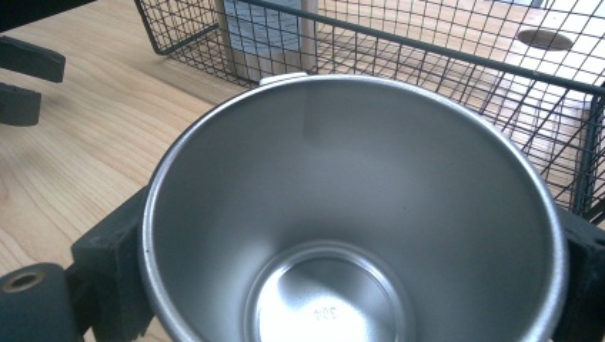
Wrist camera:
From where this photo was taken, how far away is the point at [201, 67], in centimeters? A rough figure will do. 31
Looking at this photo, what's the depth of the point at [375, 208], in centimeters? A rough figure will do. 11
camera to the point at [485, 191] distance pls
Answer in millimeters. 80
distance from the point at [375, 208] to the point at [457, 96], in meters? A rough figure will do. 0.20
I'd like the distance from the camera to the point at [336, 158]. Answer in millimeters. 105
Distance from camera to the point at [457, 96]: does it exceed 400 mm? no
